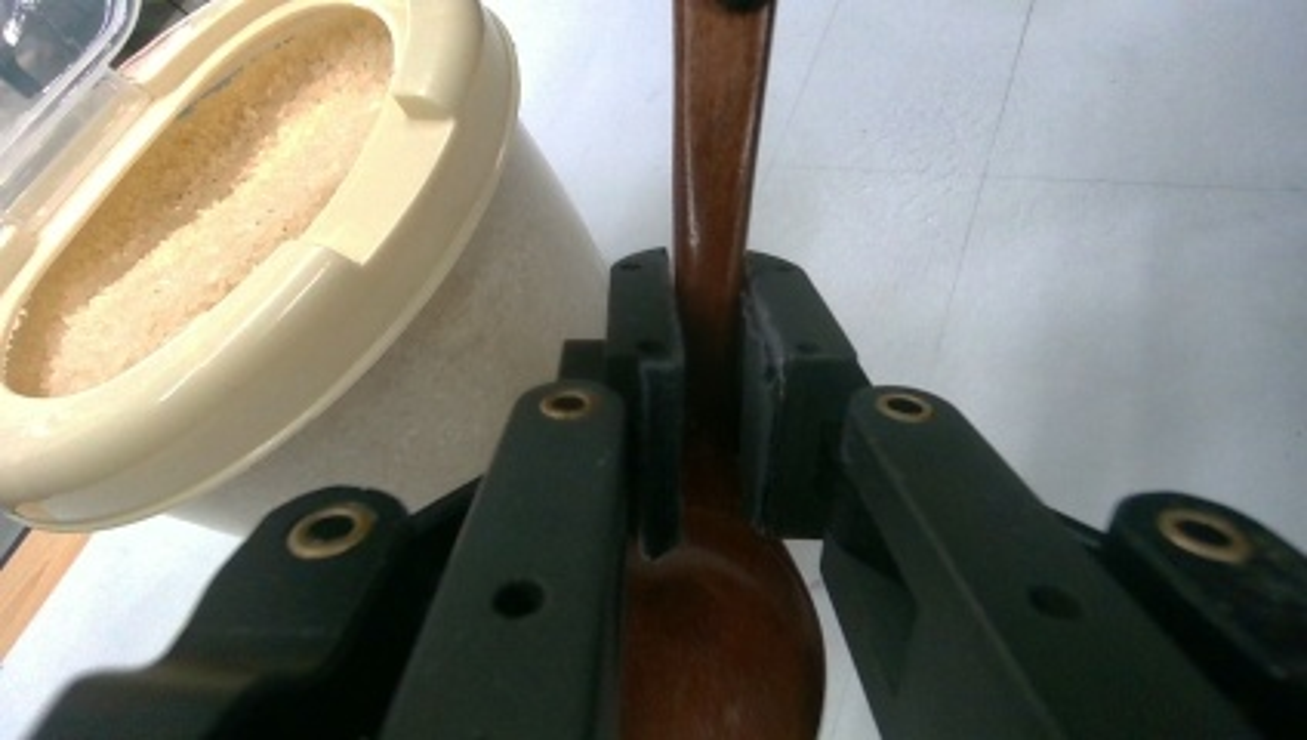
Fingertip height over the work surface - 14.1 cm
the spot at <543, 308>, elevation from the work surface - 7.9 cm
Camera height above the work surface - 22.8 cm
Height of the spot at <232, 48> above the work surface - 14.5 cm
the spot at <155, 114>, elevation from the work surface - 14.4 cm
